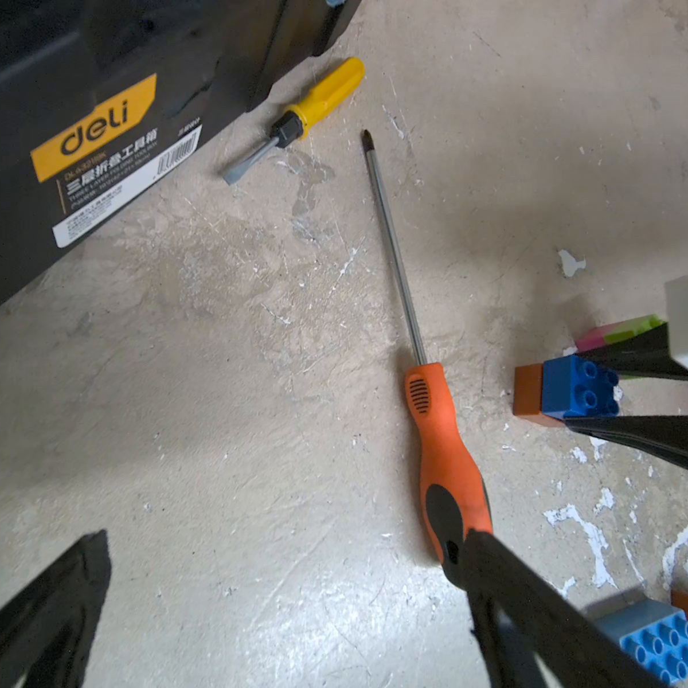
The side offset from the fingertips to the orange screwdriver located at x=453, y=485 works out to 8 centimetres right.
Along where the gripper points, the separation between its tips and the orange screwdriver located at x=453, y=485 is 8 centimetres.
